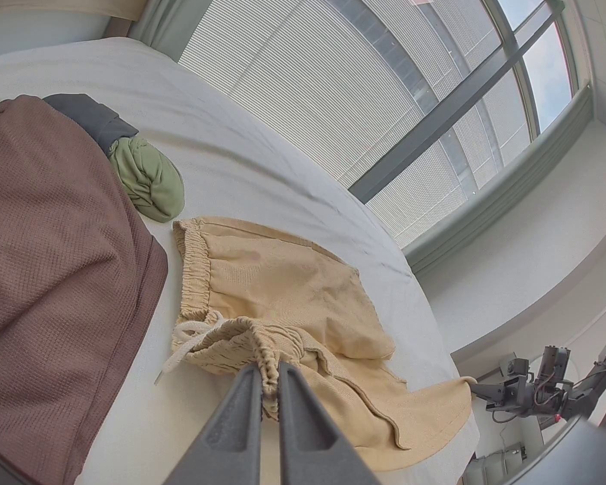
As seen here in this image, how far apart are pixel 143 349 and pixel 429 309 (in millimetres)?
1307

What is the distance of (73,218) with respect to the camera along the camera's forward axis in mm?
125

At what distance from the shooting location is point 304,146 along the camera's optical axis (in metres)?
1.306

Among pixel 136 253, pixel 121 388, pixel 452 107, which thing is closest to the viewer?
pixel 121 388

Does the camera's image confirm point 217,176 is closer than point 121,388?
No

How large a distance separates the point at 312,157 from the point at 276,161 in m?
0.722

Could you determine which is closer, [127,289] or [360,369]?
[127,289]

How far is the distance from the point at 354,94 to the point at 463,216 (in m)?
1.261

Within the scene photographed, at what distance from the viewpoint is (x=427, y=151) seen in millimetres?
1376

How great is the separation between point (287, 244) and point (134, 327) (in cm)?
26.6

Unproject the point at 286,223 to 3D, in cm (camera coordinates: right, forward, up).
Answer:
(-3.5, 48.3, 4.2)

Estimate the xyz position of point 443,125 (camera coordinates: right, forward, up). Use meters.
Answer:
(0.900, 1.215, 0.723)

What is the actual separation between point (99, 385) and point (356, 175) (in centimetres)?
161.3

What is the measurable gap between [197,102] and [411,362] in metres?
0.968

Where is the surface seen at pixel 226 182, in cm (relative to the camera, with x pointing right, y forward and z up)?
(-14.6, 40.8, 11.8)

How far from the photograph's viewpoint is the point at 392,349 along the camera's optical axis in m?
0.396

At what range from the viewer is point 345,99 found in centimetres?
115.9

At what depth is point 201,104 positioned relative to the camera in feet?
1.912

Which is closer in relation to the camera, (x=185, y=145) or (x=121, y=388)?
(x=121, y=388)

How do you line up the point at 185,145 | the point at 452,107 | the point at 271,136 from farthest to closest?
1. the point at 452,107
2. the point at 271,136
3. the point at 185,145

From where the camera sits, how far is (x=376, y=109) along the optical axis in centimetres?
123.3

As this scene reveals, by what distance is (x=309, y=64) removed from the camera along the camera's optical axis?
99.0 cm

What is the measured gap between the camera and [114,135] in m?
0.198
